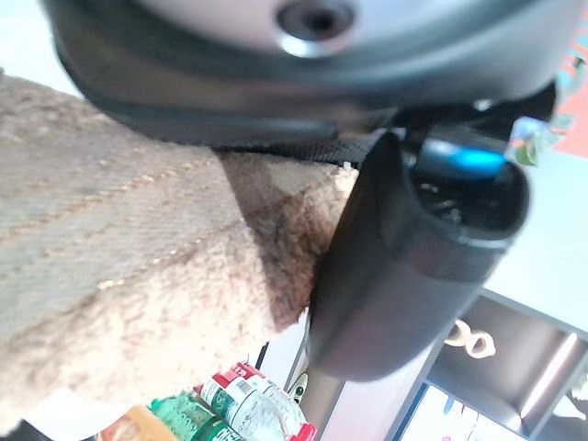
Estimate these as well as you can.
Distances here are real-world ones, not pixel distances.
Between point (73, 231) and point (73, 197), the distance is 9 mm.
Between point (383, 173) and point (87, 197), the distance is 78 mm.
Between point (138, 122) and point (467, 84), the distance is 70 mm.
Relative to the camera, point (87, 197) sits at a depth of 75 mm.
